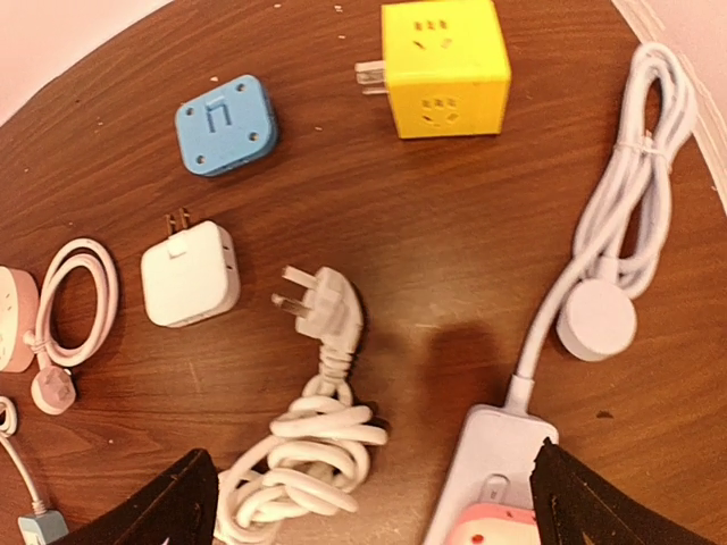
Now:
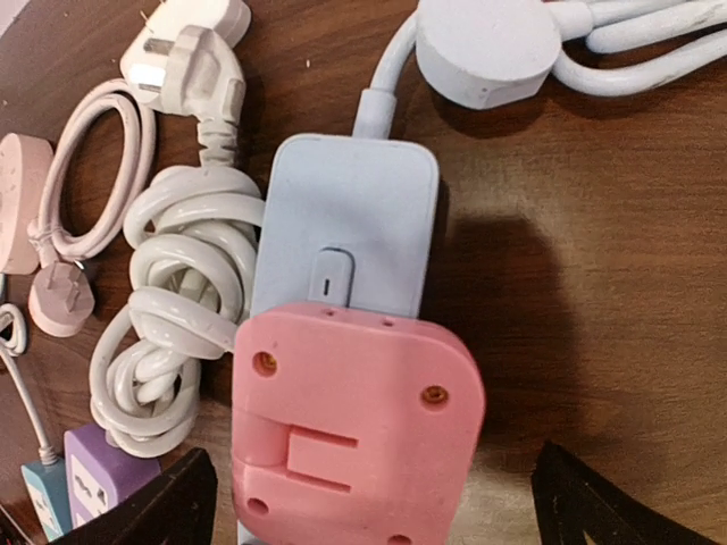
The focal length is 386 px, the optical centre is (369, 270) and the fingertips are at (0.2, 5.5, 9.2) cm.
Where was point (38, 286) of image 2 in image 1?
[39, 381]
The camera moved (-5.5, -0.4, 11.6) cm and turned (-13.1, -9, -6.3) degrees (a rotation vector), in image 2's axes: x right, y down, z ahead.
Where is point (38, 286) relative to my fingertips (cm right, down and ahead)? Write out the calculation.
In image 1: (39, 381)
Lens distortion: too large to triangulate
Estimated depth ≈ 14.4 cm
Right of the camera ≈ -16.7 cm
Down from the camera ≈ 0.8 cm
Offset = (right, down, depth) - fingertips = (-16.7, 0.8, 14.4) - (0.2, 5.5, 9.2) = (-16.9, -4.7, 5.2) cm
Is that point where the fingertips would close? no
